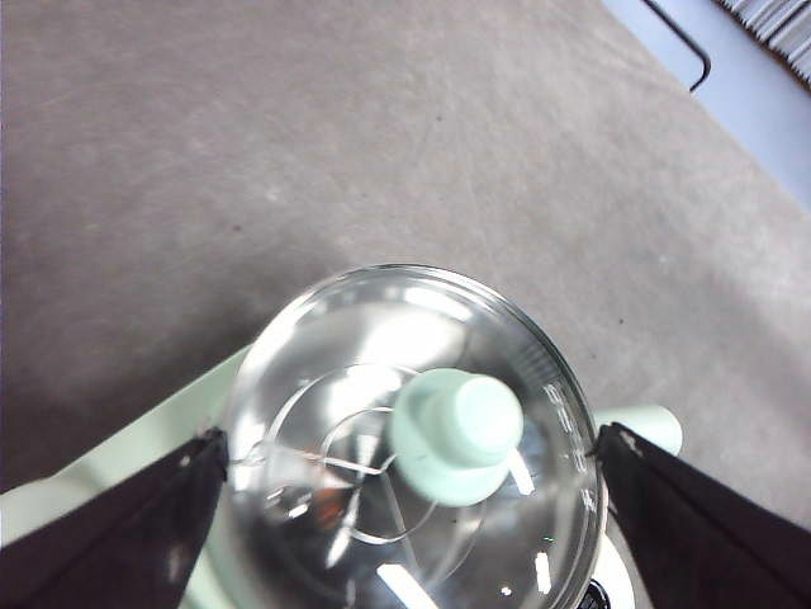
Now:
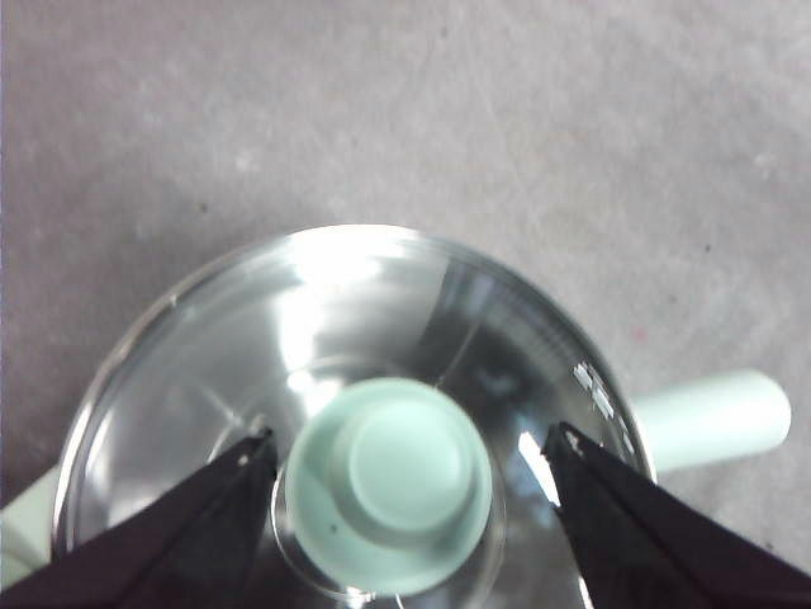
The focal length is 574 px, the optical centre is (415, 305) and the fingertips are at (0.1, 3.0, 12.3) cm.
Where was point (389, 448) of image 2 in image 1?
[477, 402]
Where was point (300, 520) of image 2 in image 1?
[400, 451]
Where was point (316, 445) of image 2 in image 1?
[413, 403]
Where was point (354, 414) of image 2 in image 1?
[447, 382]
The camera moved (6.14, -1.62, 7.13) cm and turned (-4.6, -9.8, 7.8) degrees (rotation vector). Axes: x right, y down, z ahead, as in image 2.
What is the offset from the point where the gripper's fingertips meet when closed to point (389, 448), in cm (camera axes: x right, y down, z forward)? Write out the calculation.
Match in image 1: (477, 402)
Lens distortion: small
Without the rotation = (477, 402) rotated by (4.6, 9.8, -7.8) degrees = (588, 341)
Parallax in x = 588 - 389 = 199 px
Pixels from centre = 588 - 415 = 173 px
Depth = (focal length * move right - pixels from centre * move ahead) / parallax = (574 * 6.14 - 173 * 7.13) / 199 = (3524.36 - 1233.49) / 199 = 2290.87 / 199 = 11.5 cm
Right of the camera = (x - centre x) * depth / focal length = (389 - 415) * 11.5 / 574 = -0.5 cm
Down from the camera = (y - centre y) * depth / focal length = (448 - 305) * 11.5 / 574 = 2.9 cm
Offset = (right, down, depth) - fingertips = (-0.5, 2.9, 11.5) - (0.1, 3.0, 12.3) = (-0.6, -0.1, -0.8) cm
Is that point where the fingertips would close? yes
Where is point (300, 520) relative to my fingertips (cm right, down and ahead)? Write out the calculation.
Match in image 1: (400, 451)
Lens distortion: small
Without the rotation = (400, 451) rotated by (4.6, 9.8, -7.8) degrees = (515, 398)
Parallax in x = 515 - 300 = 215 px
Pixels from centre = 515 - 415 = 100 px
Depth = (focal length * move right - pixels from centre * move ahead) / parallax = (574 * 6.14 - 100 * 7.13) / 215 = (3524.36 - 713) / 215 = 2811.36 / 215 = 13.1 cm
Right of the camera = (x - centre x) * depth / focal length = (300 - 415) * 13.1 / 574 = -2.6 cm
Down from the camera = (y - centre y) * depth / focal length = (520 - 305) * 13.1 / 574 = 4.9 cm
Offset = (right, down, depth) - fingertips = (-2.6, 4.9, 13.1) - (0.1, 3.0, 12.3) = (-2.7, 1.9, 0.8) cm
Is that point where the fingertips would close? no
